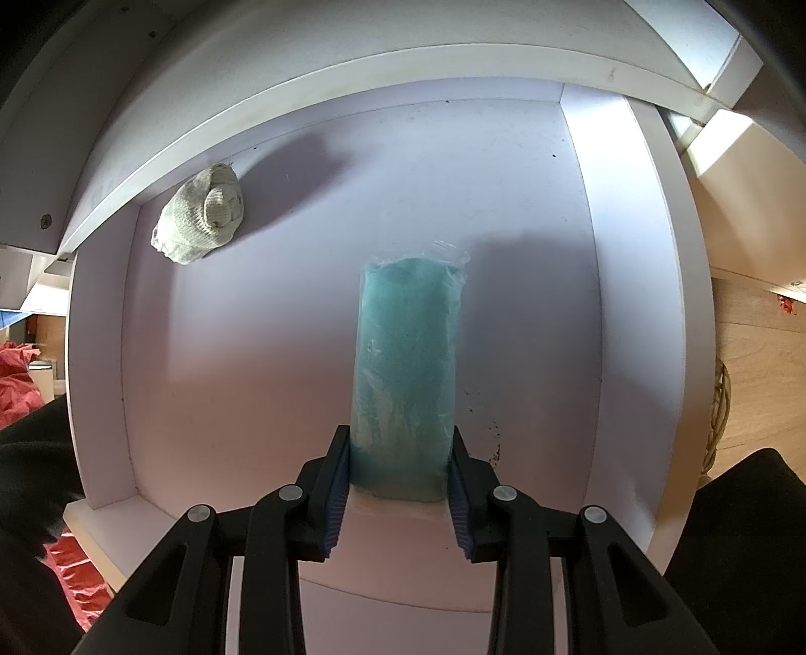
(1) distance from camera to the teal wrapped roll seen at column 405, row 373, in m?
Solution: I'd estimate 0.100 m.
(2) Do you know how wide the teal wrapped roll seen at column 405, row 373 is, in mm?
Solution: About 34 mm across.
